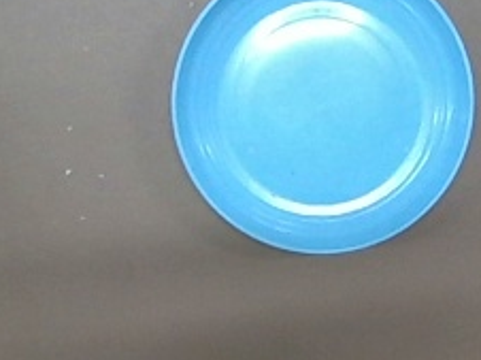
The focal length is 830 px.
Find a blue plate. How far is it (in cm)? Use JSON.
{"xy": [324, 75], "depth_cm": 55.5}
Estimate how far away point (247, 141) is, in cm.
56.0
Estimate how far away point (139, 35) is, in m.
0.558
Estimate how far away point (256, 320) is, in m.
0.586
